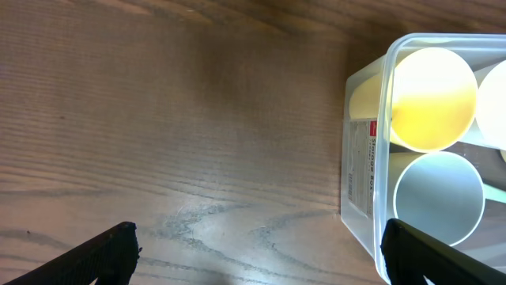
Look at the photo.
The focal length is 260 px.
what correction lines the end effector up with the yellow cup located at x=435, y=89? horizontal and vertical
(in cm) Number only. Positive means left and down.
(-15.4, -1.8)
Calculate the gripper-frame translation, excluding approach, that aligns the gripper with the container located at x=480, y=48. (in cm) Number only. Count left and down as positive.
(-16.9, -5.2)
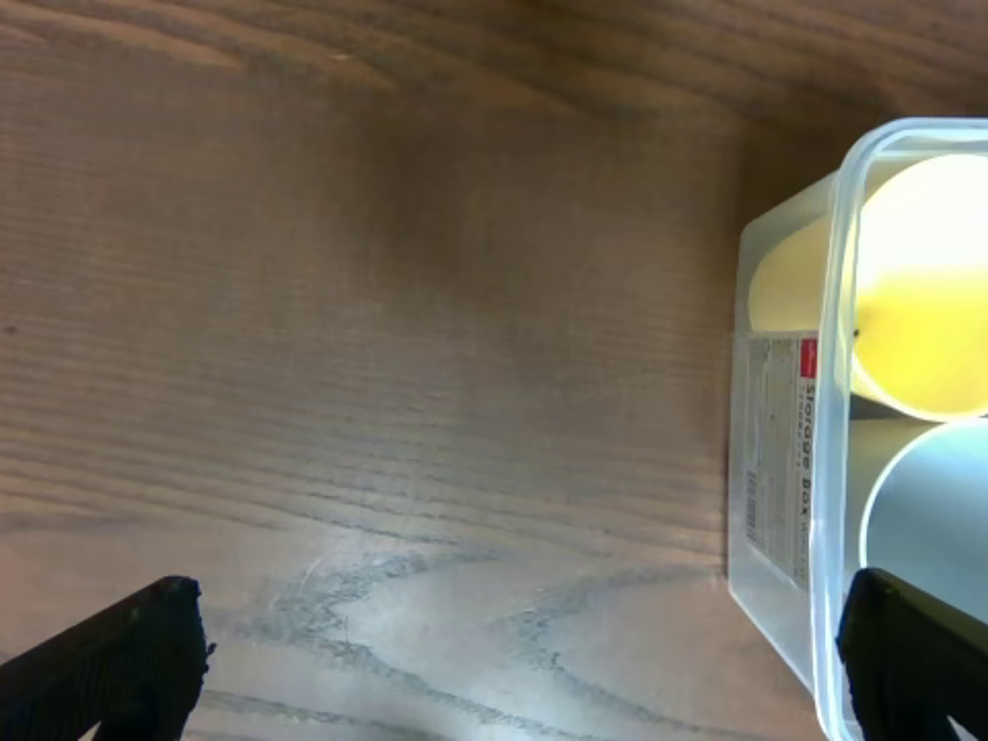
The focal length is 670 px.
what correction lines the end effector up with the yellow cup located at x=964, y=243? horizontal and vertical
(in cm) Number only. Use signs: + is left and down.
(-15.1, -1.4)
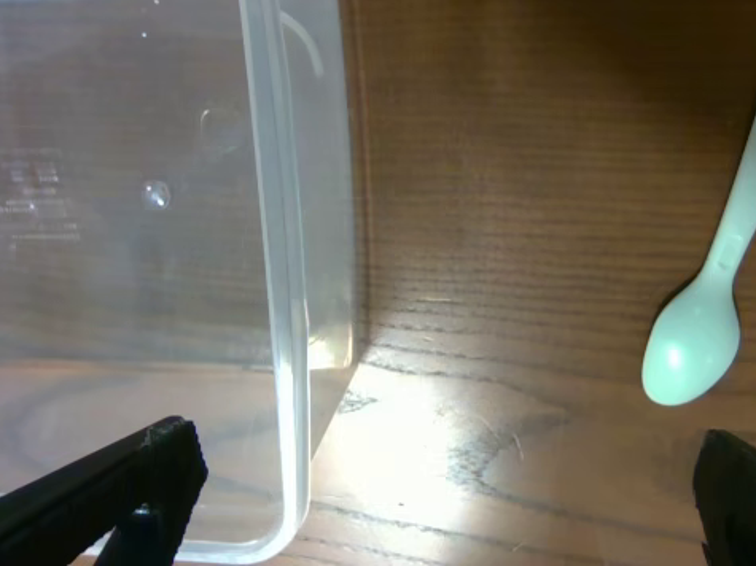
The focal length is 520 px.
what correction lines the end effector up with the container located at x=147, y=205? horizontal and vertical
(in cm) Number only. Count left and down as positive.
(12.8, -0.7)
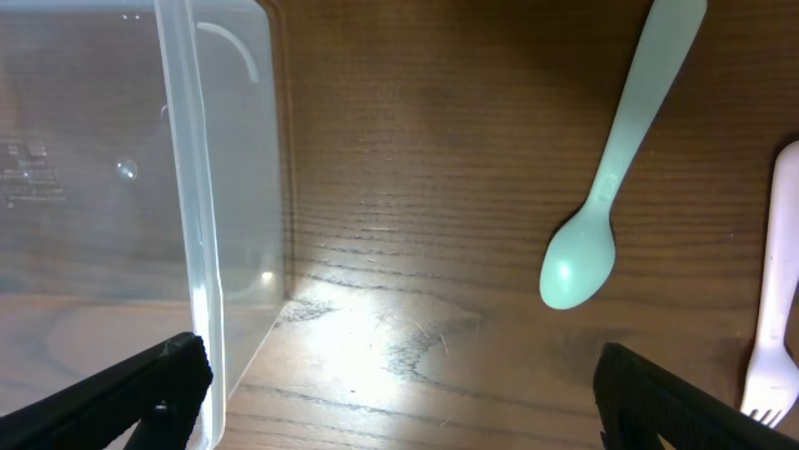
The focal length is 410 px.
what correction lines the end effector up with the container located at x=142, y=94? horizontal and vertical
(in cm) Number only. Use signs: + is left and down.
(13.2, -4.6)
